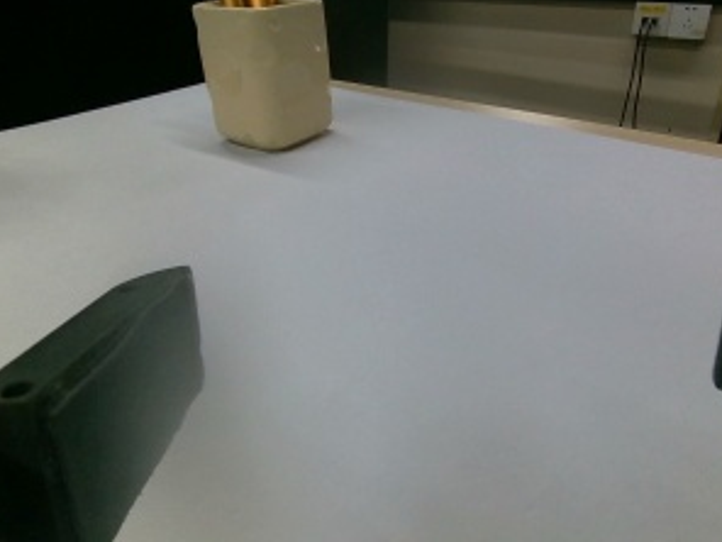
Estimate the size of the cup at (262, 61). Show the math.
True span ≈ 10.4 cm
Edge pixels: (258, 8), (271, 149)
Apparent span = √((271 − 258)² + (149 − 8)²) = 142 px
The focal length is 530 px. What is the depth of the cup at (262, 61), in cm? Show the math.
Distance from the camera = focal length × true span ÷ apparent span = 530 × 10.4 ÷ 142 = 38.8 cm
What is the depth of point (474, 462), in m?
0.174
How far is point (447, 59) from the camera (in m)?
1.654
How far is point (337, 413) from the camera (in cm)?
19.3
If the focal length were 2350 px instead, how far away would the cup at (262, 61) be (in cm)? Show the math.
Distance from the camera = focal length × true span ÷ apparent span = 2350 × 10.4 ÷ 142 = 172.1 cm
